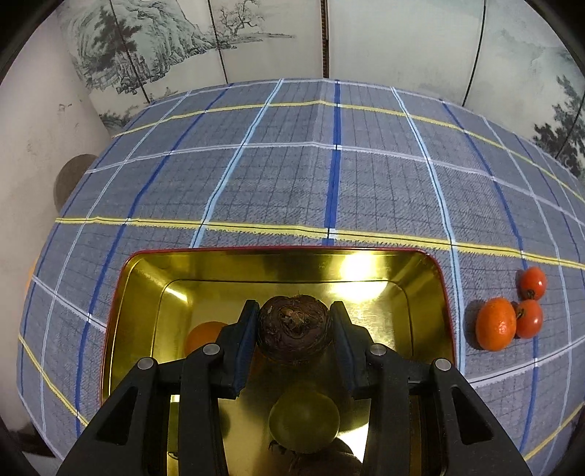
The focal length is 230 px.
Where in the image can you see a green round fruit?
(304, 417)

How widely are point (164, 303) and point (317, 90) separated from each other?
1.184 feet

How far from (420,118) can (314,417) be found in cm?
36.4

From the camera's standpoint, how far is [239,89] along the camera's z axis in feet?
1.100

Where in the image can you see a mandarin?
(495,324)

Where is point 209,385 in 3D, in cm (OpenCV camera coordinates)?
(-2.6, 4.4, 5.8)

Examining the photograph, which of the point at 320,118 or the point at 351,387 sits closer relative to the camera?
the point at 351,387

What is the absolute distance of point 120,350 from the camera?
0.093 metres

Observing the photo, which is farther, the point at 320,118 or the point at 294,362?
the point at 320,118

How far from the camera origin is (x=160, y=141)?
270 millimetres

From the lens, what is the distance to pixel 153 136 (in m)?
0.283

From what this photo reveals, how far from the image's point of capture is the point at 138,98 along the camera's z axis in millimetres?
830

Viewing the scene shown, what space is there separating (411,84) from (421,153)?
1.900ft

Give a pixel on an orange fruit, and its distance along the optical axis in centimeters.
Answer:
(205,335), 10.6 centimeters

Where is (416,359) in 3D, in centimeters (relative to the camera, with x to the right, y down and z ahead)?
(7.5, 6.8, 10.8)

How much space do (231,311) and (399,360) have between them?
0.108m

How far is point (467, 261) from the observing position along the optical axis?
0.475ft

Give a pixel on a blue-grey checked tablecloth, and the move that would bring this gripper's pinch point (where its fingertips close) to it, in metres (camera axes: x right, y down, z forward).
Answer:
[293, 176], offset (0.000, -0.100, 0.070)

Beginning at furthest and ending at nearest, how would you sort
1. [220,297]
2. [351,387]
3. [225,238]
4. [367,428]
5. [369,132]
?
1. [369,132]
2. [225,238]
3. [220,297]
4. [367,428]
5. [351,387]

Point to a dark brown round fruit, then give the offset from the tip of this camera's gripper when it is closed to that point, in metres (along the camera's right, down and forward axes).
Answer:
(294, 331), offset (0.001, 0.007, -0.025)

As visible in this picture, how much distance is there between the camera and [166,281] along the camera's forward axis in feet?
0.466

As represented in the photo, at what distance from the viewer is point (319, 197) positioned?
0.606 feet

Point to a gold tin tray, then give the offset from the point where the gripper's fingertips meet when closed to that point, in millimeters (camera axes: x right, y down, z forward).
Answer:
[282,264], offset (-6, -26, -11)
